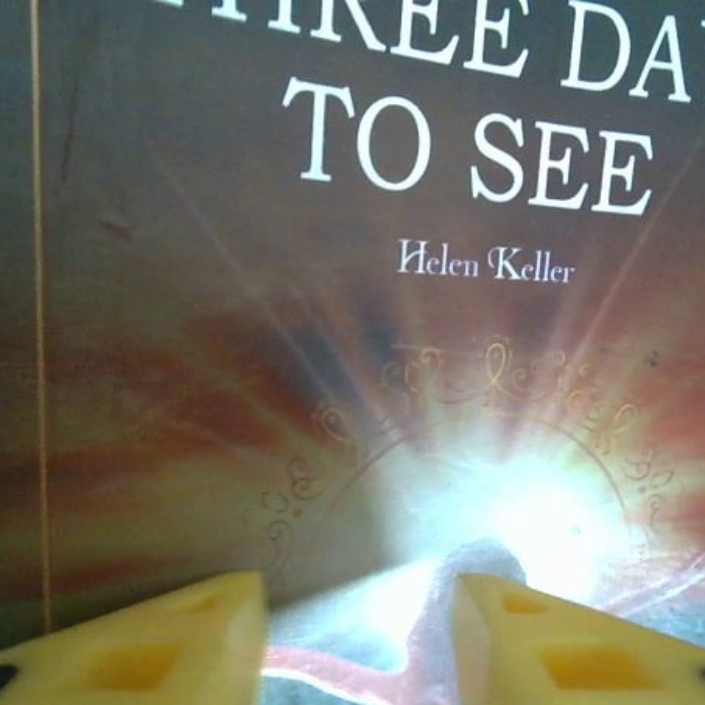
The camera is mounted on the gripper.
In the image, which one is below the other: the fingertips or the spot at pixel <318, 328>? the fingertips
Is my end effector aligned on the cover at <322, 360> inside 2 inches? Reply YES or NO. YES
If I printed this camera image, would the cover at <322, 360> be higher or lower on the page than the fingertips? higher
